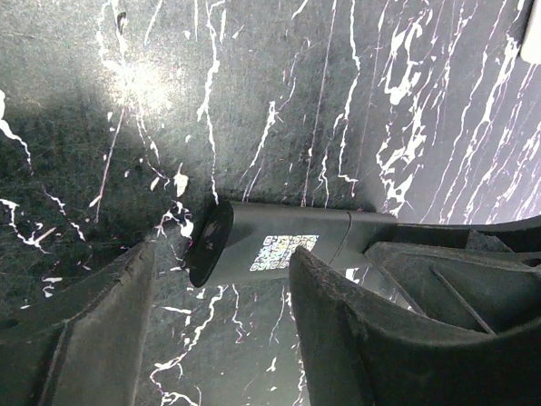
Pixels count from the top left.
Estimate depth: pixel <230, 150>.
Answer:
15.0 centimeters.
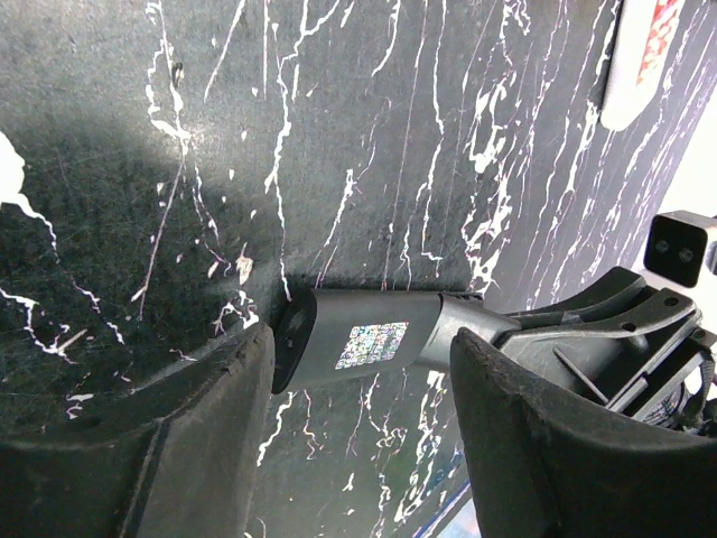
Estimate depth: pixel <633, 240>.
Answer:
61.7 centimeters.
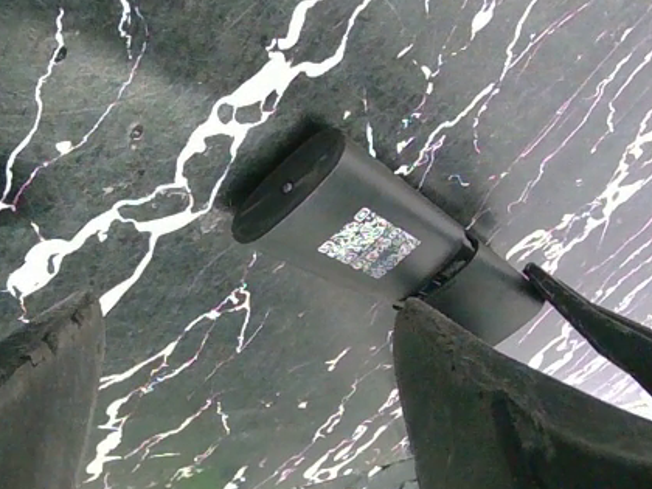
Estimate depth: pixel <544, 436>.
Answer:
7.6 centimeters.
